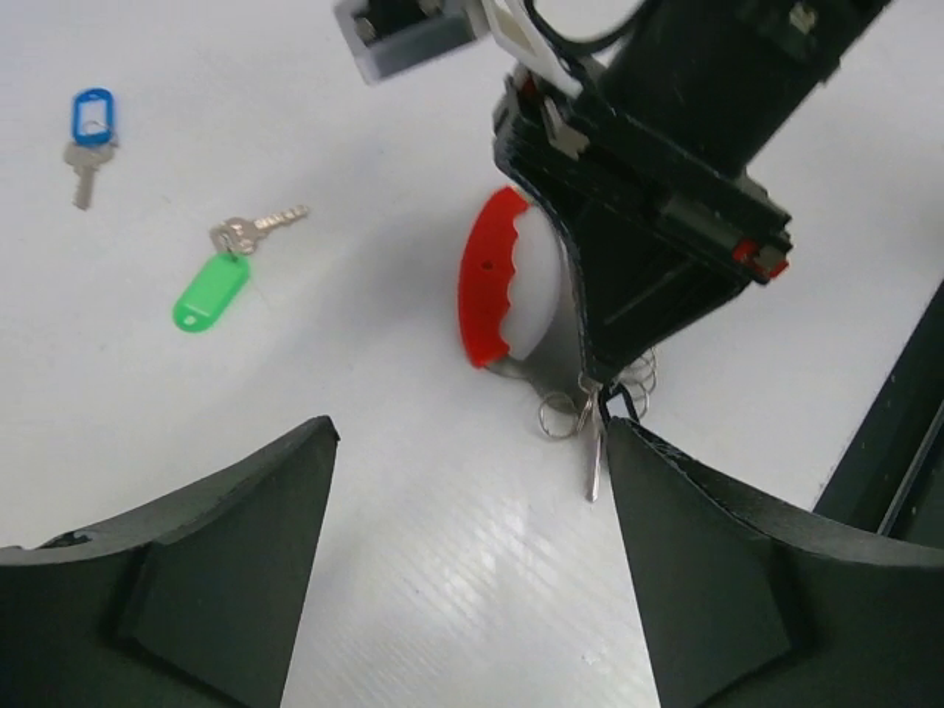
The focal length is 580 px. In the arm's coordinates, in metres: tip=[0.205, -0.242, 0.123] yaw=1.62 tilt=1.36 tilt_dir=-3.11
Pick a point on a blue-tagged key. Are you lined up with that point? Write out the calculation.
Blue-tagged key: at (93, 106)
Spot straight below the gripper: (453, 524)
Error right in the image ≈ -0.218 m
Error up in the image ≈ 0.239 m
Image right, in the arm's axes = (cos(yaw), sin(yaw)) = (cos(1.62), sin(1.62)) = (-0.049, 0.999)
Image up, in the arm's axes = (-sin(yaw), cos(yaw)) = (-0.999, -0.049)
Move = error right * image right + error up * image up = -0.218 * (-0.049, 0.999) + 0.239 * (-0.999, -0.049) = (-0.228, -0.229) m
New position = tip + move = (0.205, -0.242) + (-0.228, -0.229) = (-0.023, -0.471) m
Distance to move = sqrt((-0.228)^2 + (-0.229)^2) = 0.323 m
Lined up (within 0.02 m)? 0.323 >= 0.02, so no
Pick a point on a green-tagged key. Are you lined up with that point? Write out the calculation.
Green-tagged key: at (221, 279)
Spot straight below the gripper: (453, 524)
Error right in the image ≈ -0.119 m
Error up in the image ≈ 0.119 m
Image right, in the arm's axes = (cos(yaw), sin(yaw)) = (cos(1.62), sin(1.62)) = (-0.049, 0.999)
Image up, in the arm's axes = (-sin(yaw), cos(yaw)) = (-0.999, -0.049)
Move = error right * image right + error up * image up = -0.119 * (-0.049, 0.999) + 0.119 * (-0.999, -0.049) = (-0.113, -0.125) m
New position = tip + move = (0.205, -0.242) + (-0.113, -0.125) = (0.092, -0.367) m
Distance to move = sqrt((-0.113)^2 + (-0.125)^2) = 0.169 m
Lined up (within 0.02 m)? 0.169 >= 0.02, so no
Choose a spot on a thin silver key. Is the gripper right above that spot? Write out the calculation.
Thin silver key: at (83, 158)
Spot straight below the gripper: (453, 524)
Error right in the image ≈ -0.213 m
Error up in the image ≈ 0.200 m
Image right, in the arm's axes = (cos(yaw), sin(yaw)) = (cos(1.62), sin(1.62)) = (-0.049, 0.999)
Image up, in the arm's axes = (-sin(yaw), cos(yaw)) = (-0.999, -0.049)
Move = error right * image right + error up * image up = -0.213 * (-0.049, 0.999) + 0.200 * (-0.999, -0.049) = (-0.189, -0.223) m
New position = tip + move = (0.205, -0.242) + (-0.189, -0.223) = (0.016, -0.465) m
Distance to move = sqrt((-0.189)^2 + (-0.223)^2) = 0.292 m
Lined up (within 0.02 m)? 0.292 >= 0.02, so no
